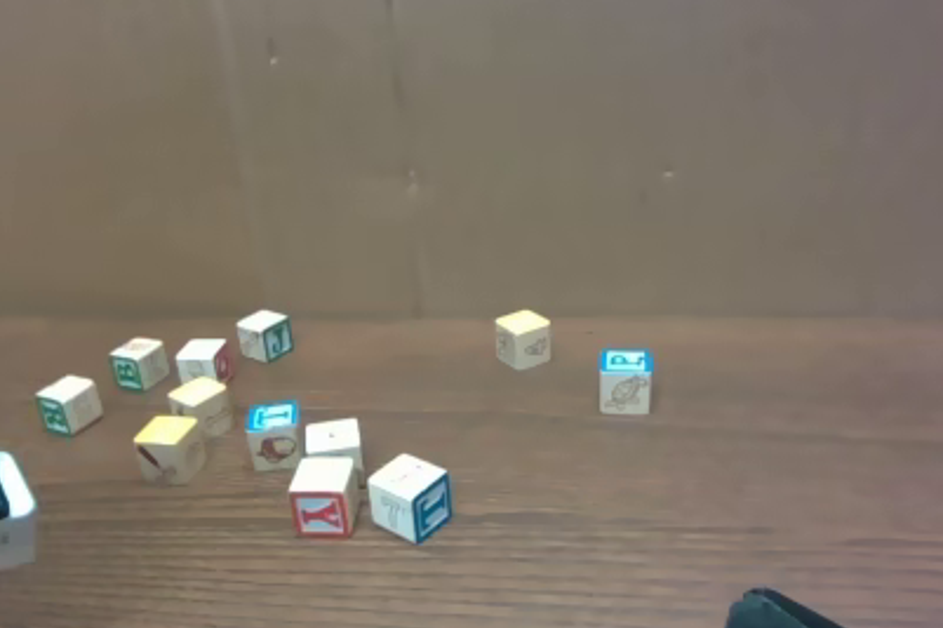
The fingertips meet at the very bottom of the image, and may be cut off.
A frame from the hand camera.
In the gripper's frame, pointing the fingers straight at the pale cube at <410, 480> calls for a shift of 0.9 inches right and 6.1 inches down.
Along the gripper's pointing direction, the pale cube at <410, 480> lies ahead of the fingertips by 10.0 inches.
